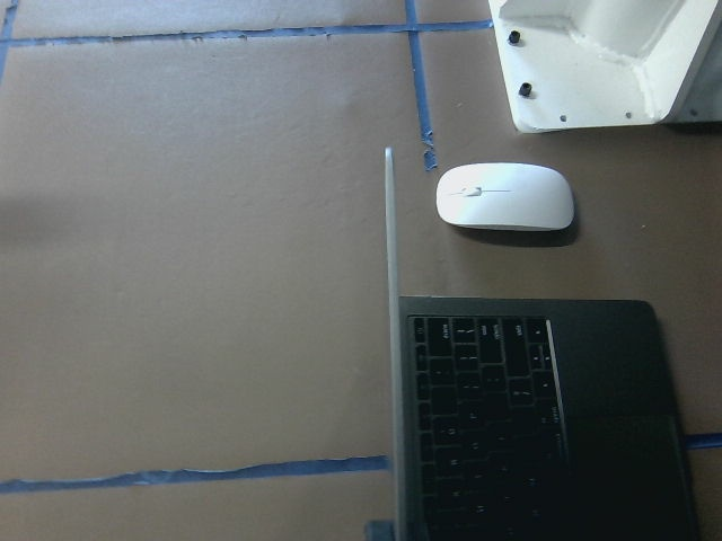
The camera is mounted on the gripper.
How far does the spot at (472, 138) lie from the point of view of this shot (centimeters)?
46.9
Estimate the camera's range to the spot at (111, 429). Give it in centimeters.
38.6
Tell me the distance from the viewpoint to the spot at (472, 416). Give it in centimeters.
36.9
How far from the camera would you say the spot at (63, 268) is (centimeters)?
42.7
